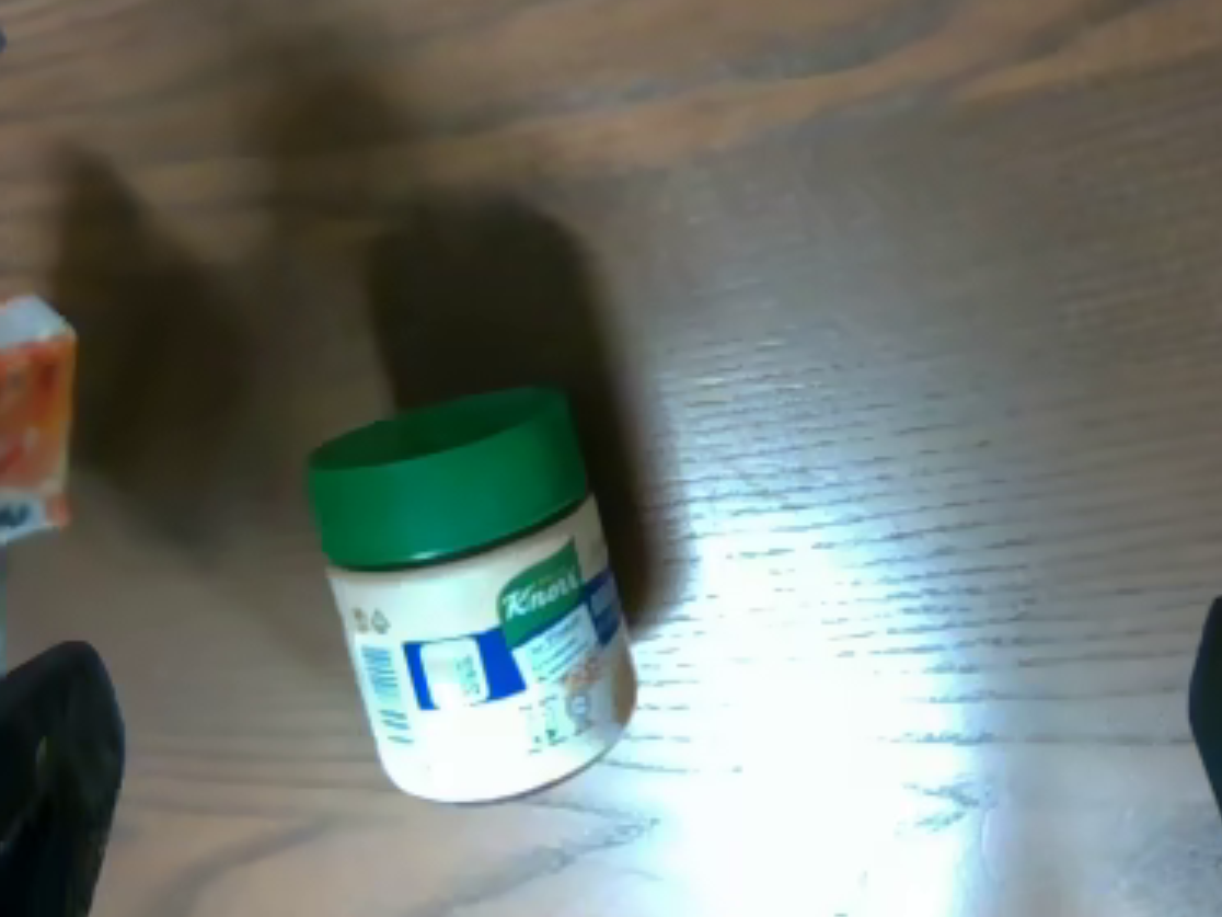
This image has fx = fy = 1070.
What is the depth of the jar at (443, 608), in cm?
24.2
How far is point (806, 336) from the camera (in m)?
0.26
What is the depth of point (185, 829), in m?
0.35
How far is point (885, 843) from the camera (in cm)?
28.5
